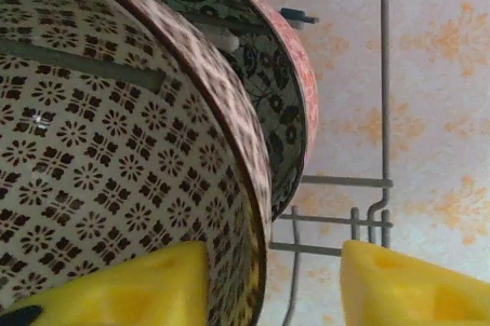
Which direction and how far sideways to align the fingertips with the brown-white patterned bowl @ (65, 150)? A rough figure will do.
Left by 3 in.
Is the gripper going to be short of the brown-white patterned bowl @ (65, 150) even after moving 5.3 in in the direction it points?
Nope.
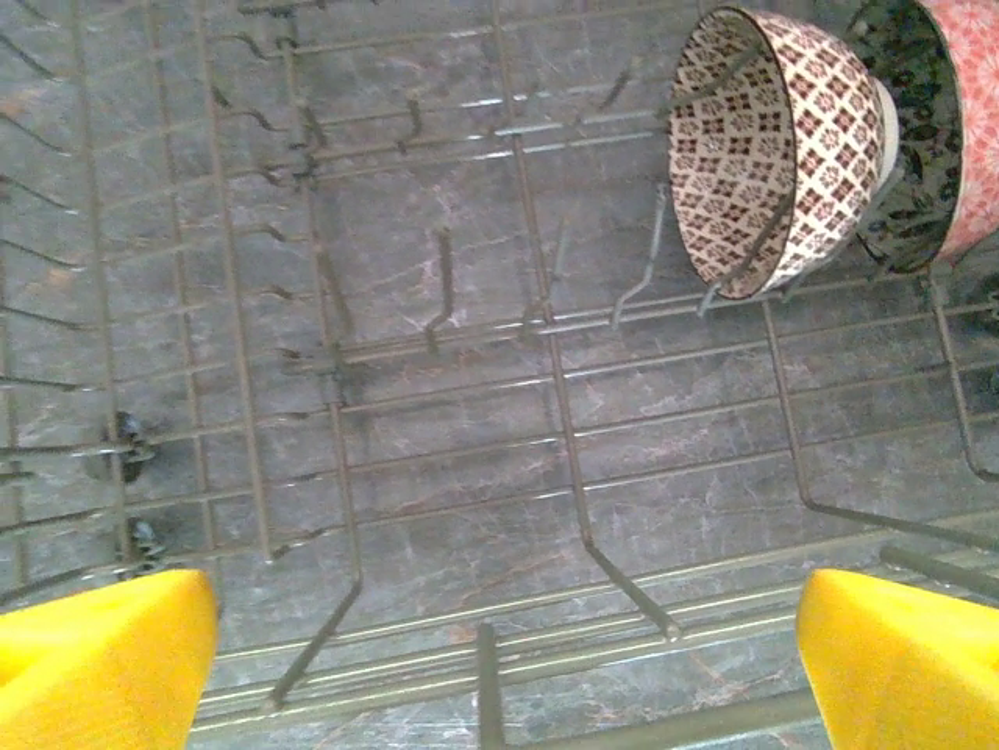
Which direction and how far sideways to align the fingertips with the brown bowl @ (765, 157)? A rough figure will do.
Right by 5 in.
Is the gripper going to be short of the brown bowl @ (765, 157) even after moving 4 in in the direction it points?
Yep.
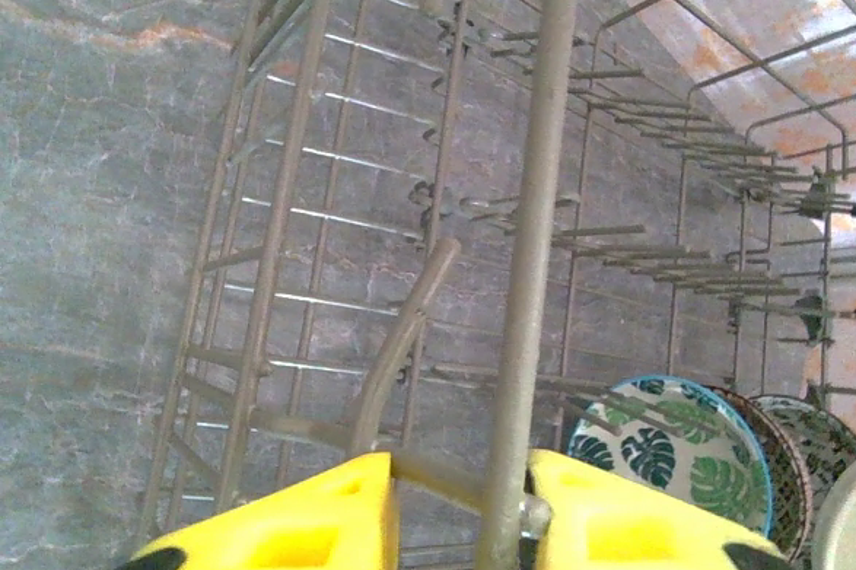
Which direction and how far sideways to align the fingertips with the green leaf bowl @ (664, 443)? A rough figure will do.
Right by 5 in.
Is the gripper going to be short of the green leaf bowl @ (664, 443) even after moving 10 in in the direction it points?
Nope.
